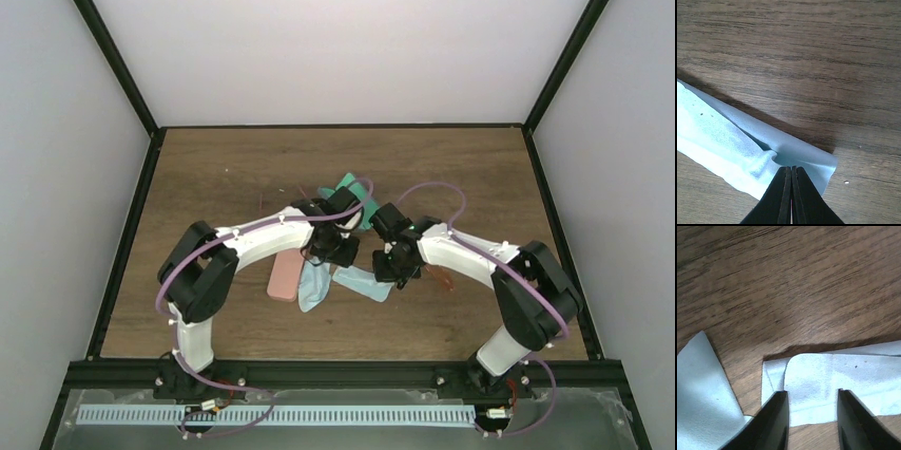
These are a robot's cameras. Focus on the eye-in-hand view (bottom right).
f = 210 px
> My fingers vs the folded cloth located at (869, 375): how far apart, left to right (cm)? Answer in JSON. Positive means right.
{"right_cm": 3.7}
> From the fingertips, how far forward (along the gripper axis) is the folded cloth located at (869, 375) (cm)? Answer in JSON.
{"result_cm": 3.9}
